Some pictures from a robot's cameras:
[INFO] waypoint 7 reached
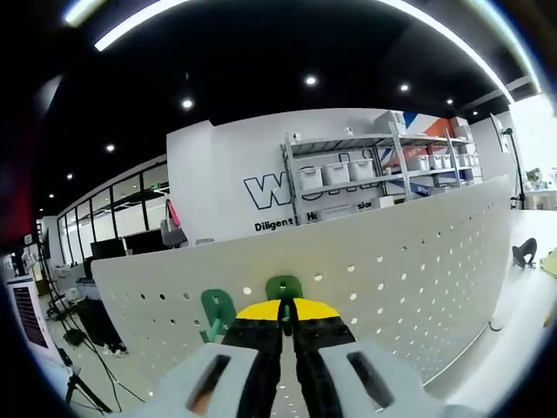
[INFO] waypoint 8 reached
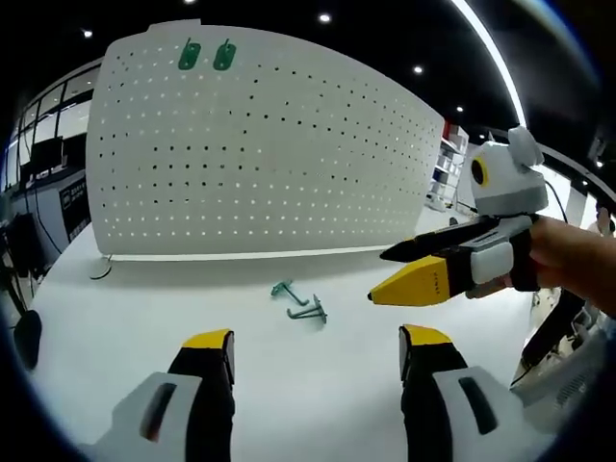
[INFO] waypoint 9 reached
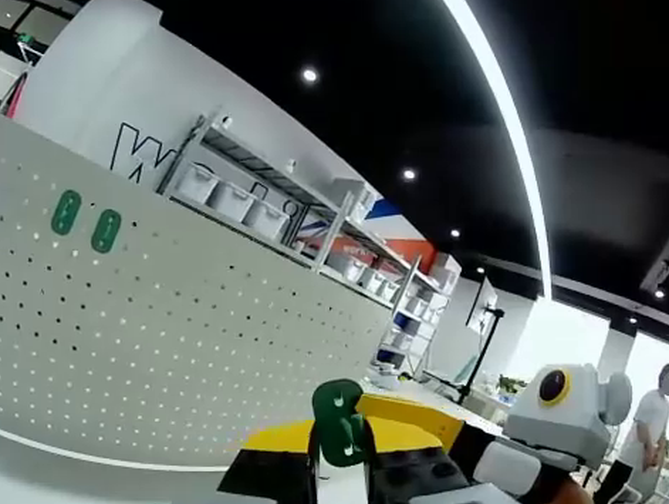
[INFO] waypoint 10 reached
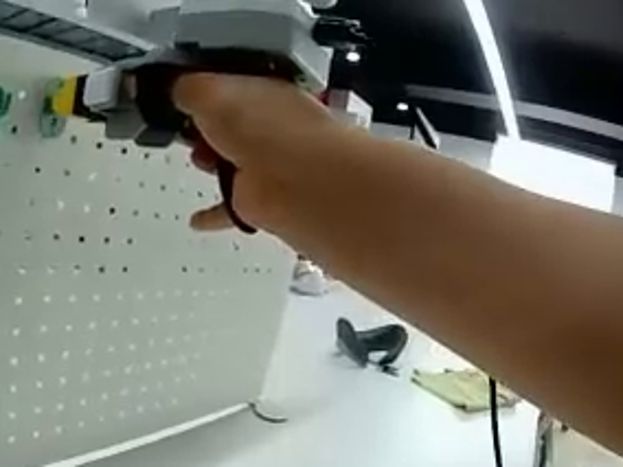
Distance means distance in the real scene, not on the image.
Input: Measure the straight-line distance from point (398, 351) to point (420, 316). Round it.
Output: Approx. 3 feet.
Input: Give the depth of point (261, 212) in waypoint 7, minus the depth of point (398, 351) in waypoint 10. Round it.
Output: 5 feet.
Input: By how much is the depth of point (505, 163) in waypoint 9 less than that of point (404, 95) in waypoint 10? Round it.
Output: 10 feet.
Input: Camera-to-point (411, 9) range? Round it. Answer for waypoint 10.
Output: Approx. 12 feet.
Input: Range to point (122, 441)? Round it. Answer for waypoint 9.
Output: Approx. 1 foot.
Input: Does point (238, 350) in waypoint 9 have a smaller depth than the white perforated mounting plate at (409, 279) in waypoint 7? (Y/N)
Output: N.
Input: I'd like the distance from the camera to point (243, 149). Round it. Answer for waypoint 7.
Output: Approx. 8 feet.
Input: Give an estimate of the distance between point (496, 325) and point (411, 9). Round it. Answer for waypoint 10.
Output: Approx. 13 feet.
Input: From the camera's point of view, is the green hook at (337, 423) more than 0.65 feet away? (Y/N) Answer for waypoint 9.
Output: N.
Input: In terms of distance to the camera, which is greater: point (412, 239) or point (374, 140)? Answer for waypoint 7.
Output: Point (374, 140).
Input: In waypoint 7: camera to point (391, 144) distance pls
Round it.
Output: Approx. 8 feet.
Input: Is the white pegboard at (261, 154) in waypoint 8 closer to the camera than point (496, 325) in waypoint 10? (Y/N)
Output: N.
